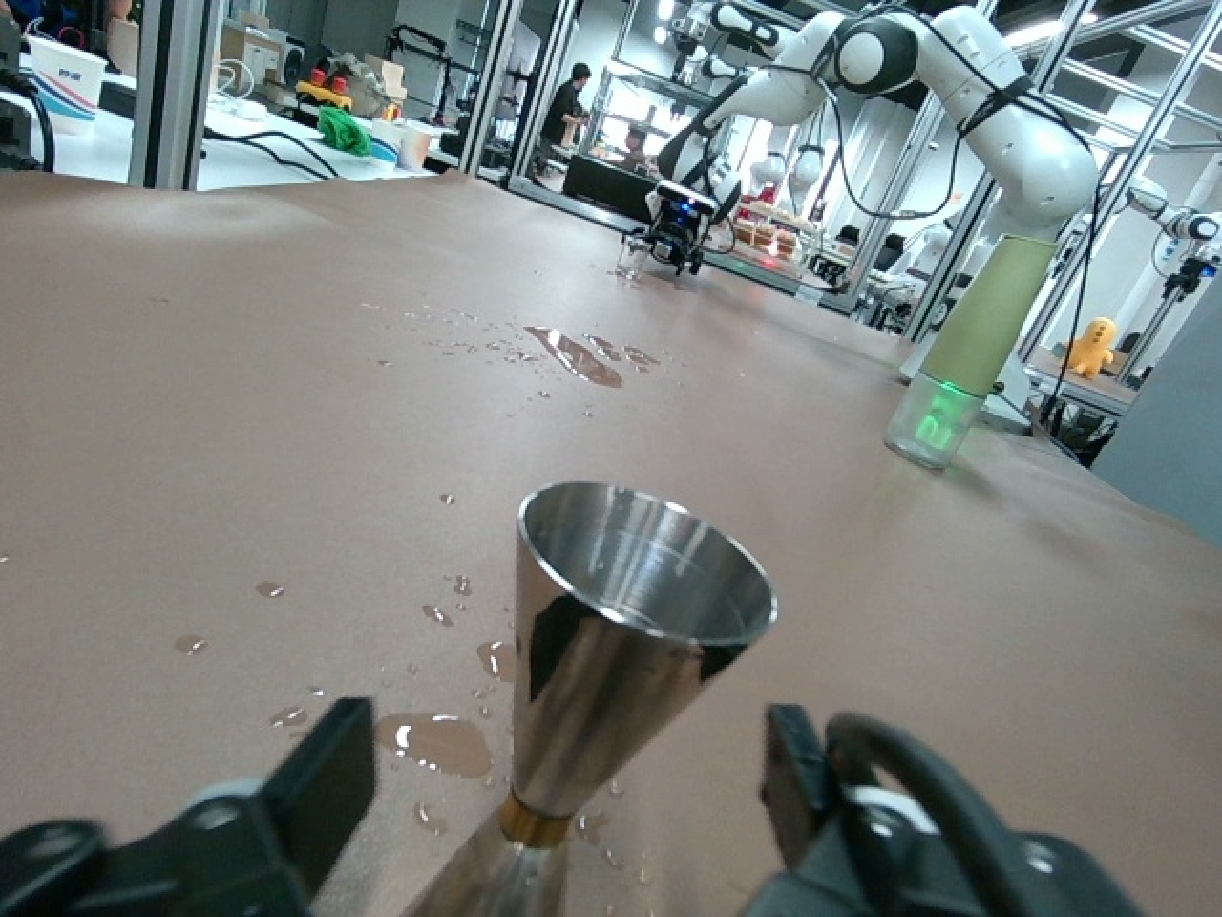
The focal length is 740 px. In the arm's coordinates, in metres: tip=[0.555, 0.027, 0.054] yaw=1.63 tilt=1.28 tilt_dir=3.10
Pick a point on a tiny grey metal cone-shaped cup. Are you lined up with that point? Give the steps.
Tiny grey metal cone-shaped cup: at (638, 600)
Where the gripper would land if lowered vertically: (570, 746)
Gap right in the image ≈ 0.002 m
Gap up in the image ≈ -0.002 m
Image right, in the arm's axes = (cos(yaw), sin(yaw)) = (cos(1.63), sin(1.63)) = (-0.059, 0.998)
Image up, in the arm's axes = (-sin(yaw), cos(yaw)) = (-0.998, -0.059)
Move = gap right * image right + gap up * image up = 0.002 * (-0.059, 0.998) + (-0.002) * (-0.998, -0.059) = (0.002, 0.002) m
New position = tip + move = (0.555, 0.027) + (0.002, 0.002) = (0.557, 0.029) m
Length of the move = sqrt(0.002^2 + 0.002^2) = 0.003 m
Lined up (within 0.02 m)? 0.003 < 0.02, so yes
